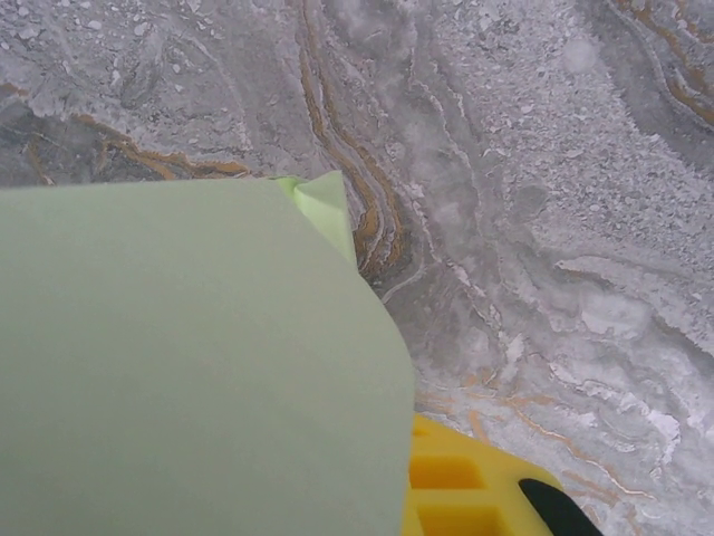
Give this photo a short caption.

Pale green and yellow objects against grey marbling

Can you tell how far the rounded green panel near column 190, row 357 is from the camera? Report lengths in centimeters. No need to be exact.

5 cm.

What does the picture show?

It shows a close view of a pale green object and part of a yellow and black one, over a grey surface with a veined stone pattern.

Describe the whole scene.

A pale green, smooth-surfaced object with a rounded corner fills the lower left, with a small brighter green folded piece sticking out at its upper edge. Part of a yellow object with recessed slots and a black patch shows at the bottom. Behind them is a grey, marble-patterned surface with white and brown veins.

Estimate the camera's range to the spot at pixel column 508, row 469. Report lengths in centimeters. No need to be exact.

7 cm.

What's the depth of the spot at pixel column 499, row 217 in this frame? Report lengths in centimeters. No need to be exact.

15 cm.

